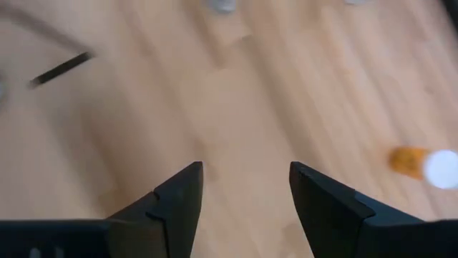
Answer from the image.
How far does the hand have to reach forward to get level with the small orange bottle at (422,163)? 0.146 m
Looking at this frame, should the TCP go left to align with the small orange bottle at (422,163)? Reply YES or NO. NO
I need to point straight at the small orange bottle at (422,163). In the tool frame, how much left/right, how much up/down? 0.221 m right and 0.075 m down
